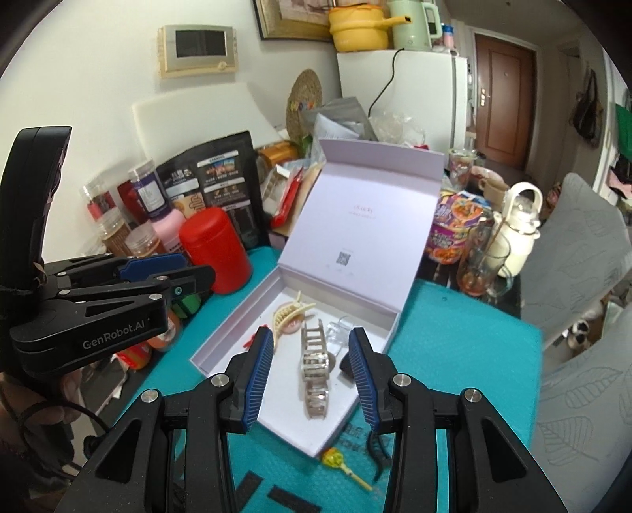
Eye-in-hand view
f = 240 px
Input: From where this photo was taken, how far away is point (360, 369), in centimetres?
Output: 9.0 cm
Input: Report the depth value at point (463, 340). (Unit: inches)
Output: 12.3 in
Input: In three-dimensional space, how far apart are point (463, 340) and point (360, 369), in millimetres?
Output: 318 mm
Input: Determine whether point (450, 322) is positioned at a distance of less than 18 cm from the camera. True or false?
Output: false
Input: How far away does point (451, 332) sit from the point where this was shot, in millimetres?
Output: 327 mm
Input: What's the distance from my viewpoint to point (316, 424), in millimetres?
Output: 275 mm
